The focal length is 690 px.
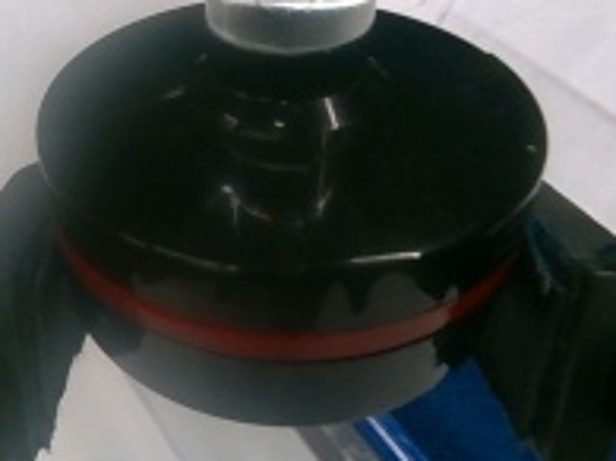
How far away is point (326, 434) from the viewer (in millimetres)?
171

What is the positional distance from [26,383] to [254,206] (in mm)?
31

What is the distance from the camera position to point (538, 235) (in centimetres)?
8.7

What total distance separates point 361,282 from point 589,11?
0.278 metres

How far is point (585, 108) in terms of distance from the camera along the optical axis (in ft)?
0.857

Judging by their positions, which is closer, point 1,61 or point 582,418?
point 582,418

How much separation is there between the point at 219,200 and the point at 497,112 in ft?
0.126

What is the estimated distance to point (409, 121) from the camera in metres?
0.084

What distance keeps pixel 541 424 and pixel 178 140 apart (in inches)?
2.08

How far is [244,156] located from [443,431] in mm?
105

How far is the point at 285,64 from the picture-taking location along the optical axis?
0.251 ft

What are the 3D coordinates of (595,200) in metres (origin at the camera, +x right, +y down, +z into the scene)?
(0.090, -0.010, 0.232)

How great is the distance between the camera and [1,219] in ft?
0.258

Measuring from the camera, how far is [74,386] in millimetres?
171

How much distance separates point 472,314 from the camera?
0.084m

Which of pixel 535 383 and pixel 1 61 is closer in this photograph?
pixel 535 383

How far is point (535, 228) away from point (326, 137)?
2.9 cm

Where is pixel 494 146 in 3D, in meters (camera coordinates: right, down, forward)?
(0.021, -0.010, 0.084)

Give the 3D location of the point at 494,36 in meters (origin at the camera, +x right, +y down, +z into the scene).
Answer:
(0.074, -0.079, 0.286)

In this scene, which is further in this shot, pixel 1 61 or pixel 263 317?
pixel 1 61

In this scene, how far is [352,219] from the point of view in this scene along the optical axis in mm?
72
